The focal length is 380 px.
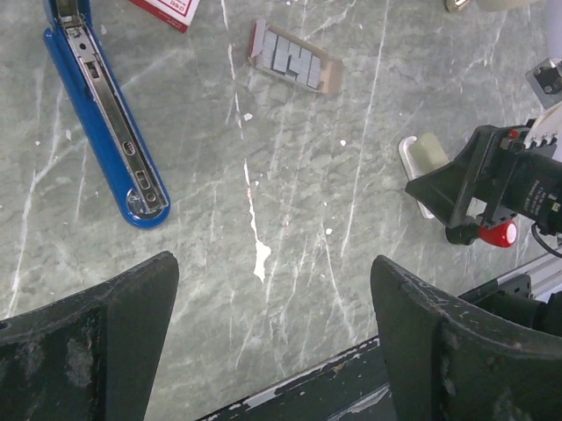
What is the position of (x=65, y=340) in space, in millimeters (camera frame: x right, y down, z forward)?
(-42, 25, 74)

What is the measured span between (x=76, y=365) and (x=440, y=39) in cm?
53.8

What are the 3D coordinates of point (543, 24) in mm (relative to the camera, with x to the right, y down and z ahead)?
(440, -313, 622)

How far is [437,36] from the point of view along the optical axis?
48.0 centimetres

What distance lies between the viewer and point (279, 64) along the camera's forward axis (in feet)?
1.151

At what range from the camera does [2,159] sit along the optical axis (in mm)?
251

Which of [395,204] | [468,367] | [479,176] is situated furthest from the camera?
[395,204]

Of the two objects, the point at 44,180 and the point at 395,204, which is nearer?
the point at 44,180

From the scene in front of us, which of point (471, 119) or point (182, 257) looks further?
point (471, 119)

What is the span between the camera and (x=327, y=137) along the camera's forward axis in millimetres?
391

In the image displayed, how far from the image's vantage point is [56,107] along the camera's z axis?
0.874 ft

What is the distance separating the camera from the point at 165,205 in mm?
289

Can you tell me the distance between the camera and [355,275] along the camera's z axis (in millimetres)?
415

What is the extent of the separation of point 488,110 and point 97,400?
60.5 centimetres

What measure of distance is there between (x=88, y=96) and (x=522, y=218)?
63.2 cm

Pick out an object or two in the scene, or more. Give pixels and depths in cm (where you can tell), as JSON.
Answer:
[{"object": "red-and-white box", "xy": [166, 11]}, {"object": "desk", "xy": [312, 175], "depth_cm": 38.2}]

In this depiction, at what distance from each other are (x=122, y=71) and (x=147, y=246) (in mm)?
136

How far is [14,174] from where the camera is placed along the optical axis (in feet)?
0.836
